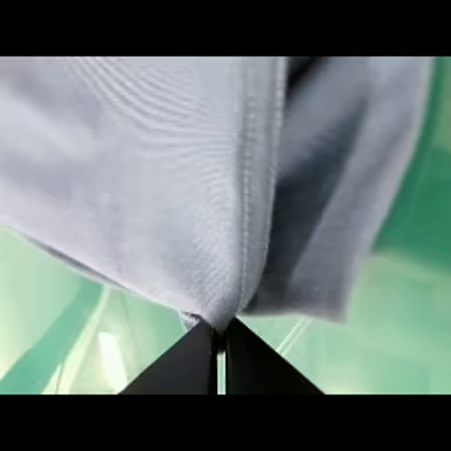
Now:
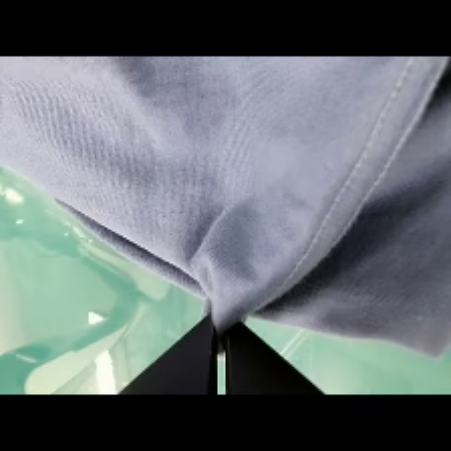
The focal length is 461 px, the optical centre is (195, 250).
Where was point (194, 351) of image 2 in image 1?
on the gripper
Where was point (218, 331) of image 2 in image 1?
on the gripper
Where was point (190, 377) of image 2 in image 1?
on the gripper
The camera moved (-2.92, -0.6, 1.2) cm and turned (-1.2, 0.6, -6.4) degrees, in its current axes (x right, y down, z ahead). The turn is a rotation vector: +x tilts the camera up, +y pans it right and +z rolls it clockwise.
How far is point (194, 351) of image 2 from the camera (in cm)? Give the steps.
Match in image 1: it moves with the camera, so can't triangulate
Depth ≈ 12.6 cm
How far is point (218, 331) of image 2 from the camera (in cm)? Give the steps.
Match in image 1: it moves with the camera, so can't triangulate
Depth ≈ 14.2 cm
